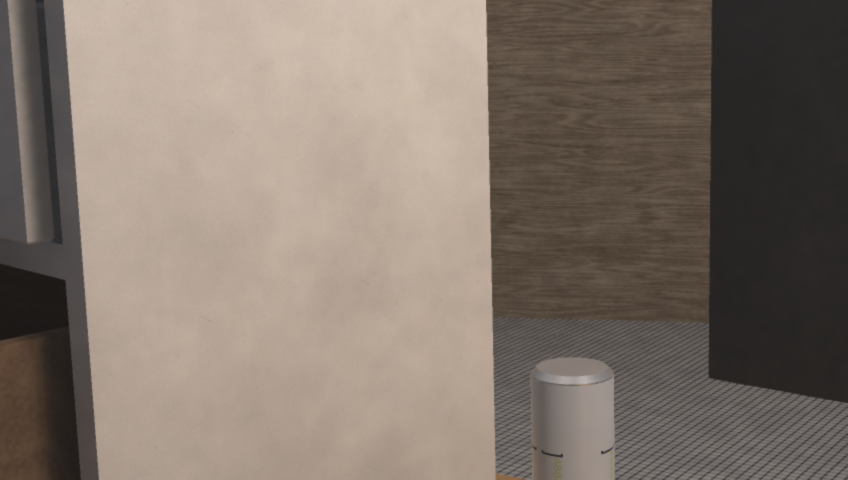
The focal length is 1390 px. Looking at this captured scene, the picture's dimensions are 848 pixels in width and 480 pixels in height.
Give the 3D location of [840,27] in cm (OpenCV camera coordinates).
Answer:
(22.5, -11.5, 74.9)

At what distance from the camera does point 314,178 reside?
62.7 centimetres

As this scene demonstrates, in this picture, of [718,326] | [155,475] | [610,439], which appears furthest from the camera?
[610,439]

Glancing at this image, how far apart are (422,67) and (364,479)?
200 millimetres

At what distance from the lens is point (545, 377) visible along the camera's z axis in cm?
87.4

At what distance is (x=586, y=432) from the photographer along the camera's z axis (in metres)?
0.870

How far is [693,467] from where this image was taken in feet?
9.435

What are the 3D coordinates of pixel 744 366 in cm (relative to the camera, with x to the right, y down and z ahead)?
(18.9, 7.5, 82.0)

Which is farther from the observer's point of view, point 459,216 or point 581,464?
point 581,464

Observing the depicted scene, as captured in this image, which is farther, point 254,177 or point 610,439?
point 610,439

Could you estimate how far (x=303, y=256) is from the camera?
0.628 metres

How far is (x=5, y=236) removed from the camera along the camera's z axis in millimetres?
567

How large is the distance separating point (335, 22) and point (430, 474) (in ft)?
0.766

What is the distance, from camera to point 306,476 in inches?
25.34

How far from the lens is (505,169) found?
4.119 metres

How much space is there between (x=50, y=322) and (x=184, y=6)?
11.49 inches

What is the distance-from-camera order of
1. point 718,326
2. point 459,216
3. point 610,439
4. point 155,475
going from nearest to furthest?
point 155,475, point 459,216, point 718,326, point 610,439

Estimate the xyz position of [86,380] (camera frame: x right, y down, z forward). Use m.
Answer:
(-0.136, 0.057, 0.560)

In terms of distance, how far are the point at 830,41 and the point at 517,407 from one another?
102.77 inches

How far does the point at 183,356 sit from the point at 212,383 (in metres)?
0.020

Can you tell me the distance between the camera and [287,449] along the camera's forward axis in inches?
24.94

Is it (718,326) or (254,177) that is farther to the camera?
(718,326)

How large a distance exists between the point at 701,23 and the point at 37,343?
11.607ft
